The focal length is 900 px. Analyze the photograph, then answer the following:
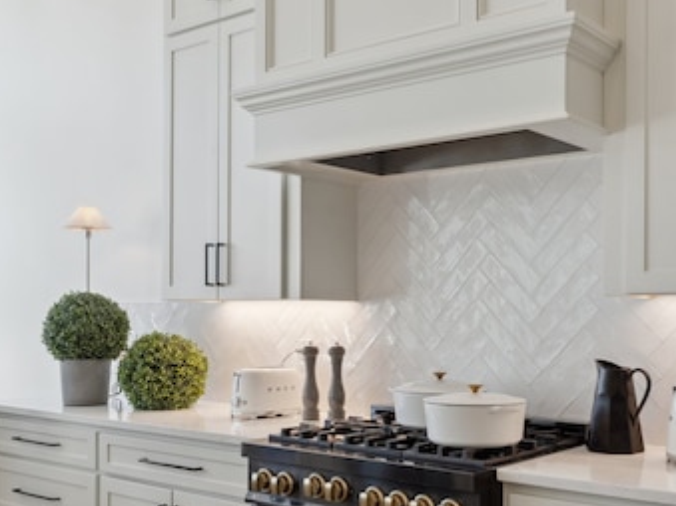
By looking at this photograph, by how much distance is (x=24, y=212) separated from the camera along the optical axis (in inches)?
197

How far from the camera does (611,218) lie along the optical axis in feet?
7.71

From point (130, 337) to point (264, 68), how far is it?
1.82 meters

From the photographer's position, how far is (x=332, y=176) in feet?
10.5

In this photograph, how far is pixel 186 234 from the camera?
354 cm

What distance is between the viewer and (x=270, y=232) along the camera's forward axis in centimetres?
322

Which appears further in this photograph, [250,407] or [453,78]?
[250,407]

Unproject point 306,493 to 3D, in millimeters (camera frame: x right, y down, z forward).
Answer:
(-88, 665, 2469)

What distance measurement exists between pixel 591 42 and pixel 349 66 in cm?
73

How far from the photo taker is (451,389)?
2681 millimetres

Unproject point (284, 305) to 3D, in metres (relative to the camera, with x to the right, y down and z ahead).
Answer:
(-0.21, 0.21, 3.62)

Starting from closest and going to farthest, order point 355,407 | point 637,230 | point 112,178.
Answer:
point 637,230 < point 355,407 < point 112,178

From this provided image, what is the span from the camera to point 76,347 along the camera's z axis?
3720mm

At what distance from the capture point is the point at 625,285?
2306 mm

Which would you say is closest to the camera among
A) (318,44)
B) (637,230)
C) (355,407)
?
(637,230)

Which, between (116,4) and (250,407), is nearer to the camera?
(250,407)

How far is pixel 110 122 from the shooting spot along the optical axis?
449 cm

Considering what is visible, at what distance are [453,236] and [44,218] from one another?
104 inches

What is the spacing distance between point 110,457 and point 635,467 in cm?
189

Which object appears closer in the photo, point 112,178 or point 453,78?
point 453,78

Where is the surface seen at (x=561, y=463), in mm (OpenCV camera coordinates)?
(571, 538, 2223)

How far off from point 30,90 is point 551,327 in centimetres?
337

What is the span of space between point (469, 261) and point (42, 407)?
1.84 m
